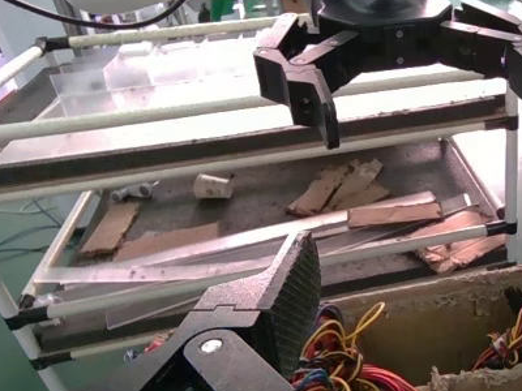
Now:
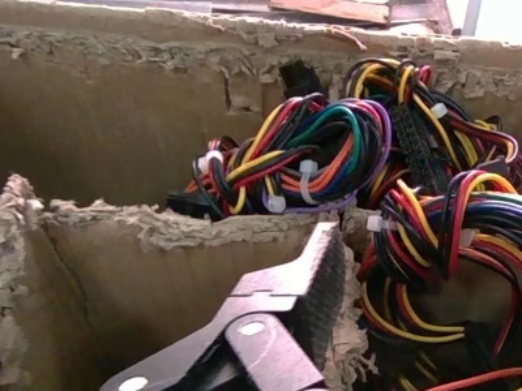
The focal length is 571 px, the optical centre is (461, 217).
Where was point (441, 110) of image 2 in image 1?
out of view
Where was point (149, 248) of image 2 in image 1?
[487, 387]
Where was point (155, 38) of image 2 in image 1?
[443, 293]
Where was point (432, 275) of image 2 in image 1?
out of view
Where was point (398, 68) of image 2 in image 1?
out of view
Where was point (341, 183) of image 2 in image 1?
out of view
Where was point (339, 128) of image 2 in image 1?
out of view
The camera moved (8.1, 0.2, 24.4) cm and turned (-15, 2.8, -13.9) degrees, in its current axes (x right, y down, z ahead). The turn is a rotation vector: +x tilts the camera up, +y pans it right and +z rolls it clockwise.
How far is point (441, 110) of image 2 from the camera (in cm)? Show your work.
In image 1: out of view, so can't triangulate
Estimated depth: about 22.5 cm
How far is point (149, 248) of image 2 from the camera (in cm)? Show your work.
In image 1: (487, 387)
Lens distortion: small
Without the rotation = (487, 387) rotated by (15, -2.8, 13.9) degrees = (436, 232)
Shift in x = 436 - 149 = 287 px
Pixels from centre = 436 - 461 = -25 px
Depth = (focal length * move right - pixels from centre * move ahead) / shift = (571 * 8.1 - (-25) * 24.4) / 287 = (4625.1 - (-610)) / 287 = 5235.1 / 287 = 18.2 cm
